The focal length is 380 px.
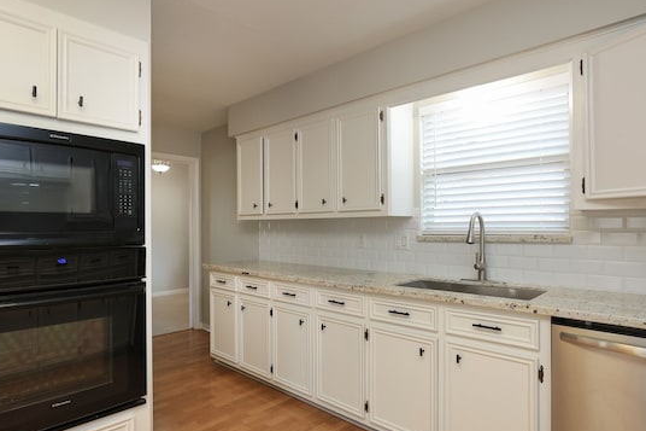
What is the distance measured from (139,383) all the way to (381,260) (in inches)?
78.1

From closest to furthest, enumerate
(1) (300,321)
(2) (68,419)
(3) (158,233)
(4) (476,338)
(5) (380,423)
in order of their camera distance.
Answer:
(2) (68,419) → (4) (476,338) → (5) (380,423) → (1) (300,321) → (3) (158,233)

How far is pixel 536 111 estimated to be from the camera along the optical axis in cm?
246

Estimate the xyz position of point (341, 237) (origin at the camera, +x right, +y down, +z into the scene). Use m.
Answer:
(0.17, 0.20, 3.49)

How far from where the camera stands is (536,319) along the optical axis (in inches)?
70.8

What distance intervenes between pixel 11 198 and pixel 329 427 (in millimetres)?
2256

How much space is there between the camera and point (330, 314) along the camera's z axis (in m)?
2.67

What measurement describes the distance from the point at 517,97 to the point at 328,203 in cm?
154

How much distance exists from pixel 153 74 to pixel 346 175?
190cm

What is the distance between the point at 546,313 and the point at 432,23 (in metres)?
1.90

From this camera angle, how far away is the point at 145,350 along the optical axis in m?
1.87

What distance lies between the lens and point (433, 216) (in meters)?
2.92

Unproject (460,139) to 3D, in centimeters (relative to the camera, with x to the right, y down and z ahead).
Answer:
(101, -55, 281)

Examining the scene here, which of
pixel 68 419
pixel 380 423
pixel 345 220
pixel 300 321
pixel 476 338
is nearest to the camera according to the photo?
pixel 68 419

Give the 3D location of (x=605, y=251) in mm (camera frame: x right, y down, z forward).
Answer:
(1551, 201, 2124)

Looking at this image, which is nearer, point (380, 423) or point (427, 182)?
point (380, 423)

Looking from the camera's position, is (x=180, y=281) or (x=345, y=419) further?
(x=180, y=281)

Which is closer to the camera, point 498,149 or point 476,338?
point 476,338

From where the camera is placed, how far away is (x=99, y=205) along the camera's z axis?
173 centimetres

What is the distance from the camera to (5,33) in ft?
4.92

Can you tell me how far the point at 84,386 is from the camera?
5.42 ft

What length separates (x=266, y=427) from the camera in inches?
99.0

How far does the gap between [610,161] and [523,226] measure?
728 mm
